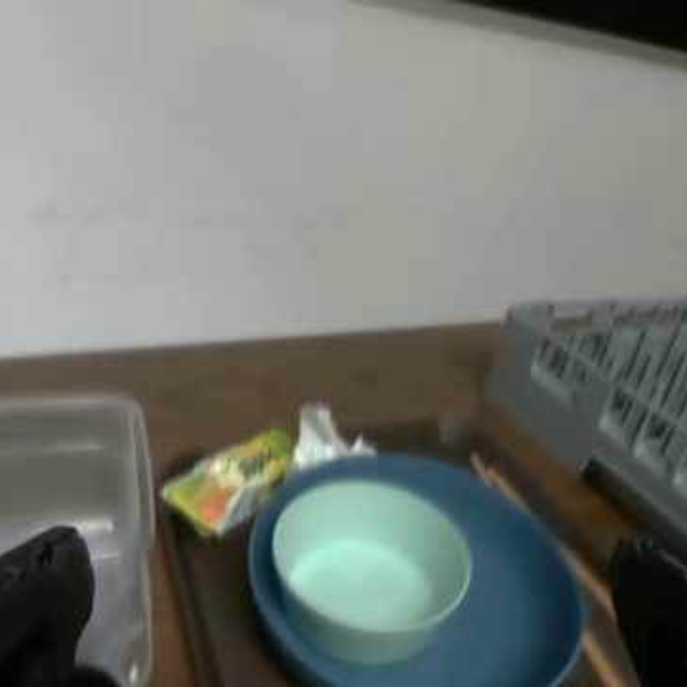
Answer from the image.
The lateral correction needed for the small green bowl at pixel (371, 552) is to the right.
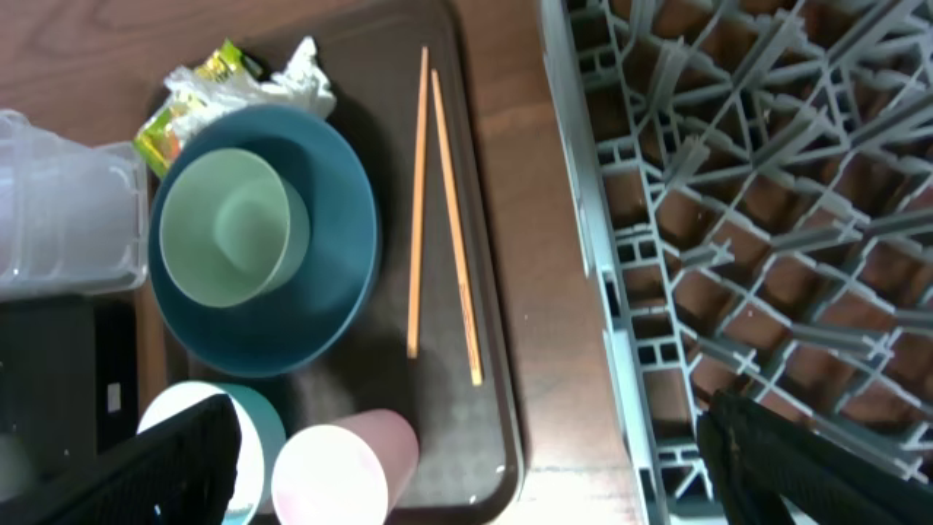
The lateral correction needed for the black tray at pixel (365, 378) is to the left.
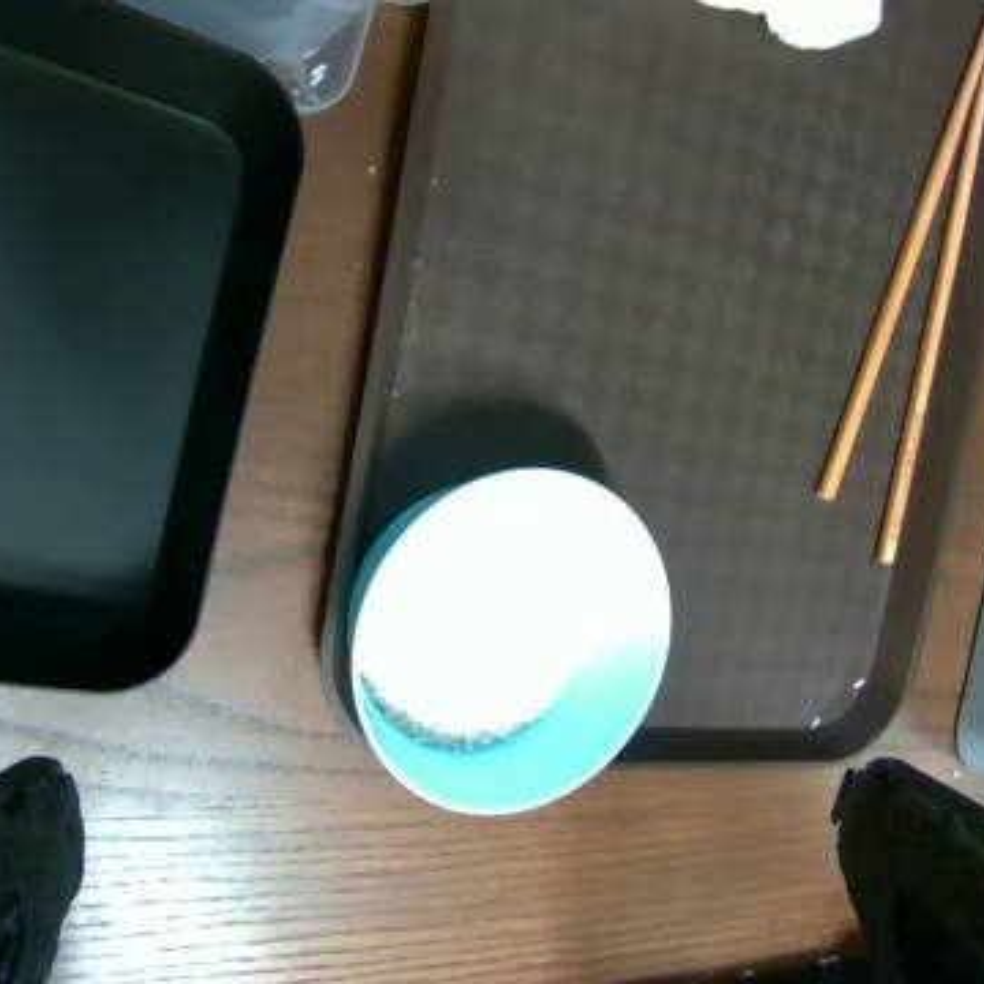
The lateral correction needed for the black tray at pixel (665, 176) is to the right.
